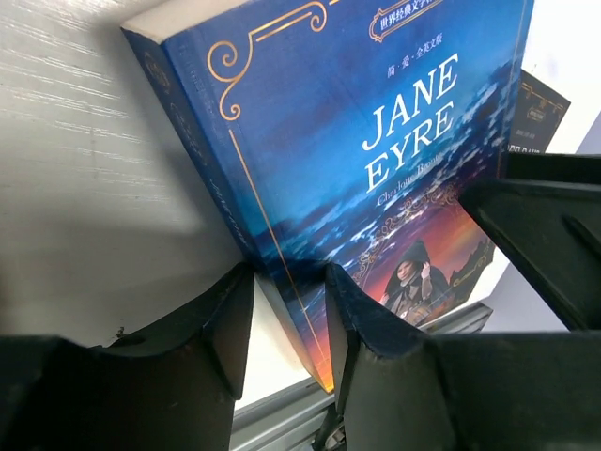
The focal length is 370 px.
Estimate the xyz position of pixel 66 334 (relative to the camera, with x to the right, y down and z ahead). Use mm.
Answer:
(-70, 30, 107)

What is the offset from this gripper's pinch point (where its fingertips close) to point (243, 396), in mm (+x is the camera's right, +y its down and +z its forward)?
(-26, 73, 48)

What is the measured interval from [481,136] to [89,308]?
0.169 meters

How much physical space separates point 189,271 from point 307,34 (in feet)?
0.277

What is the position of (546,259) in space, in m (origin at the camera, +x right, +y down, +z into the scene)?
(0.088, 0.011, 0.132)

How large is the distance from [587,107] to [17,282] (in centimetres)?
51.7

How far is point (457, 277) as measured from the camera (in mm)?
243

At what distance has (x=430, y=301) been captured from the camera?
232mm

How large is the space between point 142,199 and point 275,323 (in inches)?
4.03

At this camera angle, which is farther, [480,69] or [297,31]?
[480,69]

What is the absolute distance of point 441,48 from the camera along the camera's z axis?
11.7 cm

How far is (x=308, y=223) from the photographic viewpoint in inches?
4.74

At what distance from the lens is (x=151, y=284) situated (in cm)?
12.0

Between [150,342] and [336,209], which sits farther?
[336,209]

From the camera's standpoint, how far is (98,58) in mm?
80

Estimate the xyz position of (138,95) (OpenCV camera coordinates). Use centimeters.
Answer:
(-4.1, -3.3, 9.0)

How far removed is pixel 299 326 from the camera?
0.495ft

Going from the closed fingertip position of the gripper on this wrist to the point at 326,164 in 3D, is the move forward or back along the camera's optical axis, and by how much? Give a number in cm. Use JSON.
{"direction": "back", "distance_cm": 3.9}

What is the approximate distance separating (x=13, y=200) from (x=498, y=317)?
64.0cm

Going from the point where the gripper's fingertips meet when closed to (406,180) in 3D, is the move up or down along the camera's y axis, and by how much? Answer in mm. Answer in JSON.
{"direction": "up", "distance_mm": 36}

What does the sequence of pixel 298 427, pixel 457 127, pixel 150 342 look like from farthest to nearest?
pixel 298 427 → pixel 457 127 → pixel 150 342

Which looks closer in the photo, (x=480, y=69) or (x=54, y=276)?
(x=54, y=276)

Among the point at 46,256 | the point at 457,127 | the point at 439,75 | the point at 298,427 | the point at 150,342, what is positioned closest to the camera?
the point at 150,342

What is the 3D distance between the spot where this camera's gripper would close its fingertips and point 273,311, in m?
0.033

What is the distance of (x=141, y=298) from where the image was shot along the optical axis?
12.0cm

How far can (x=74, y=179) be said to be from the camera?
3.50 inches

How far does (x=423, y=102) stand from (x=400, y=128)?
0.012 m
